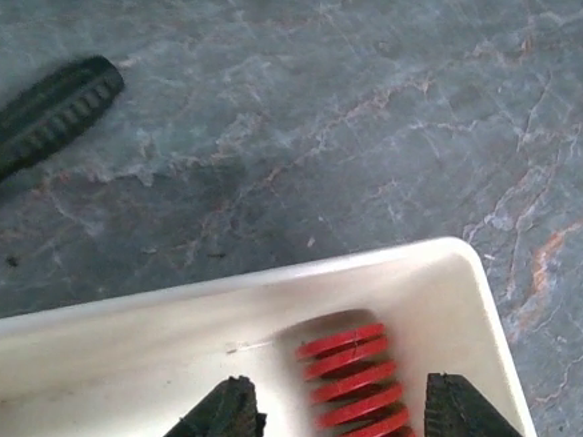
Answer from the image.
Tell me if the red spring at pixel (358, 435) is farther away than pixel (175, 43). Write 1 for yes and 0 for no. 0
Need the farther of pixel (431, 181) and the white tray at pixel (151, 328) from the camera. pixel (431, 181)
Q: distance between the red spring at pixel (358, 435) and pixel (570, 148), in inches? 7.0 inches
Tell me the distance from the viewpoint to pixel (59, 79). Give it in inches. 7.2 inches
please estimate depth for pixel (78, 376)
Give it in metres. 0.152 metres
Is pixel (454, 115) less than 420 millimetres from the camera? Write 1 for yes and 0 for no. 1
